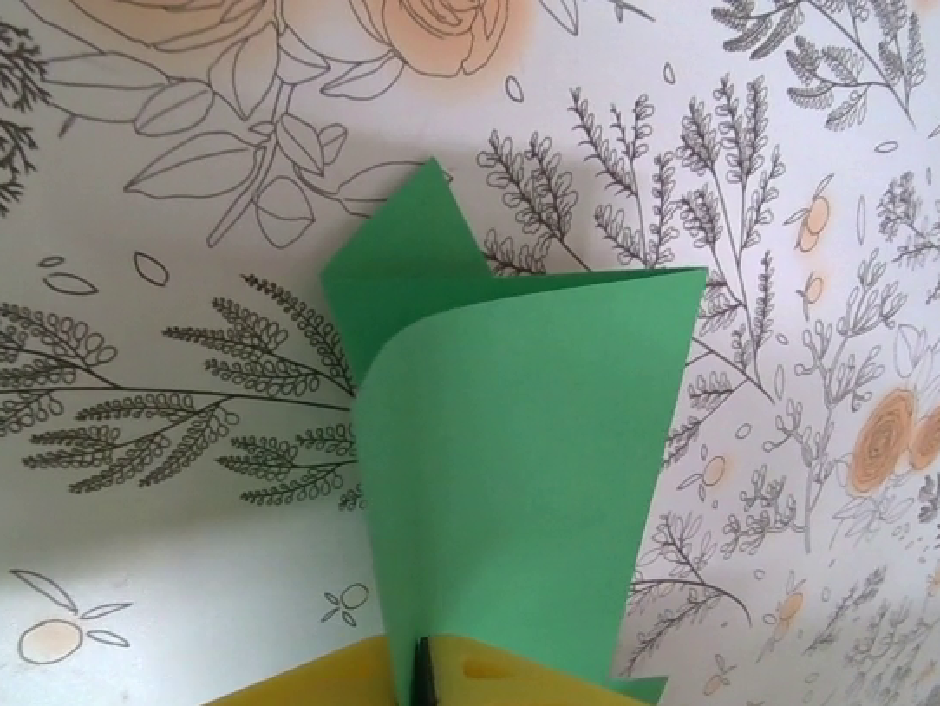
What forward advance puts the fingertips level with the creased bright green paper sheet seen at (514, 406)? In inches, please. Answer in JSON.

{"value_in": 1.1}

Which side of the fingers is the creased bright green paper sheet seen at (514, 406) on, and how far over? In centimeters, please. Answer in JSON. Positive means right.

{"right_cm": 1.5}

